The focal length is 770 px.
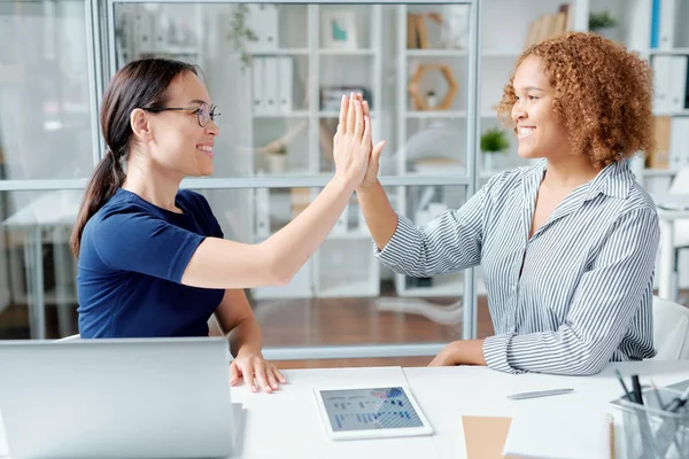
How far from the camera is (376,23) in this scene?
10.3 feet

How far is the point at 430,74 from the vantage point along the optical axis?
3.19 metres

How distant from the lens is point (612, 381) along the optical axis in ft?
5.04

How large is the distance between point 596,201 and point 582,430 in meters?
0.67

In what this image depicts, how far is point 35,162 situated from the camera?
10.2ft

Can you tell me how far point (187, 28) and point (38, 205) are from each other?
95 cm

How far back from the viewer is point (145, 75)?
1691 mm

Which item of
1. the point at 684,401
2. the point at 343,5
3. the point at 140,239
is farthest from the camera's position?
the point at 343,5

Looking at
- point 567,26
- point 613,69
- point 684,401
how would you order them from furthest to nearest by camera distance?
point 567,26 > point 613,69 > point 684,401

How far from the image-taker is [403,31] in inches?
124

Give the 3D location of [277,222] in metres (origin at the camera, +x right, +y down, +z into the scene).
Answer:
(-0.28, -0.03, 3.23)

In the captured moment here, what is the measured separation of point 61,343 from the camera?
3.68 feet

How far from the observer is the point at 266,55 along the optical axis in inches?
123

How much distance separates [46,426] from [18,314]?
7.20ft

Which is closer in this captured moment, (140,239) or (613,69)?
(140,239)

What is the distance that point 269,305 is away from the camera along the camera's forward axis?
3326 mm

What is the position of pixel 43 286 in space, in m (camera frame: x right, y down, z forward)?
(-1.26, 0.24, 3.21)

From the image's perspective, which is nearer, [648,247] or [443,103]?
[648,247]

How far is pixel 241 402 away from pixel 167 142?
61 cm

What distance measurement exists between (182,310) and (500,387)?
699mm

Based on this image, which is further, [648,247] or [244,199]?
[244,199]

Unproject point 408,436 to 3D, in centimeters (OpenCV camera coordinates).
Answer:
(11, 35, 129)

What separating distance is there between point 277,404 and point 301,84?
6.43ft
